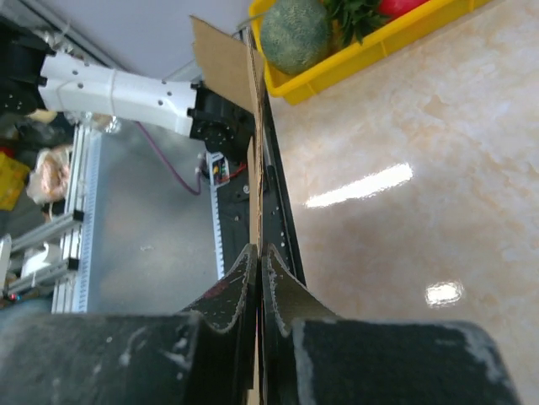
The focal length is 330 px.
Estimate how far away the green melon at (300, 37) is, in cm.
51.4
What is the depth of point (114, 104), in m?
0.449
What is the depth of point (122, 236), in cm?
70.0
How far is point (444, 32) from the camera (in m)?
0.486
